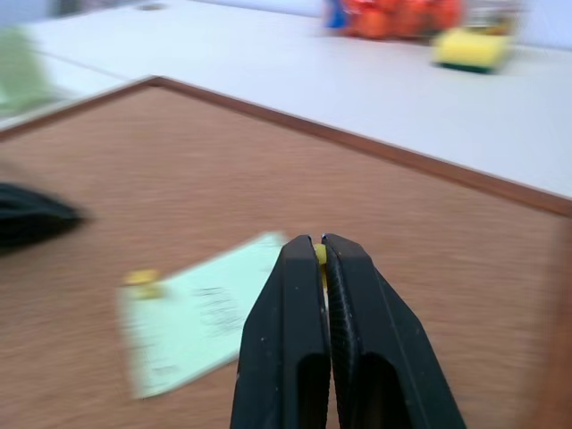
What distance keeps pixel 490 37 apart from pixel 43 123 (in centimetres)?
49.6

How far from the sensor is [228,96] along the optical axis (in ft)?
1.072

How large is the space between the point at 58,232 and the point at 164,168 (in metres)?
0.077

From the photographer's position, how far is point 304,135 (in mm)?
273

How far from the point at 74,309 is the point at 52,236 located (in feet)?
0.193

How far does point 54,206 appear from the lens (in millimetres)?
188

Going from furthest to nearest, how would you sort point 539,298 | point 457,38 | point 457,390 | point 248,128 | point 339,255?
point 457,38 > point 248,128 > point 539,298 > point 457,390 > point 339,255

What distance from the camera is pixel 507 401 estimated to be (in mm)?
119

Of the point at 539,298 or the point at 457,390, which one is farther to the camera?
the point at 539,298

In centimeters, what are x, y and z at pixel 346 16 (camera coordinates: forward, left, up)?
(52.8, -9.7, 30.1)

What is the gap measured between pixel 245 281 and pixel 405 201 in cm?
10.8

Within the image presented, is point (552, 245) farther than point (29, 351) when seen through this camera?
Yes

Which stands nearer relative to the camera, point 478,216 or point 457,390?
point 457,390

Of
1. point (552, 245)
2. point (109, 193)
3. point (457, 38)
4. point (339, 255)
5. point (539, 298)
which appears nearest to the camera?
point (339, 255)

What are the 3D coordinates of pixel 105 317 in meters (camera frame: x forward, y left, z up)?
(0.150, 0.077, -0.045)

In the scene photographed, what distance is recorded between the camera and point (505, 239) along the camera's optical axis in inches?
7.12

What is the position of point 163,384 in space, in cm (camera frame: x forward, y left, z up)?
(12.7, 4.4, -6.3)

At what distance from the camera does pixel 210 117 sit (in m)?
0.302

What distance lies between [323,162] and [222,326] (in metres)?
0.138

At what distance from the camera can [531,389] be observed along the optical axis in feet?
0.398

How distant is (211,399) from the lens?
0.404 ft

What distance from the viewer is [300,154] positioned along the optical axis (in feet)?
0.823

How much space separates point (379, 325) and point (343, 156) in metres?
0.195
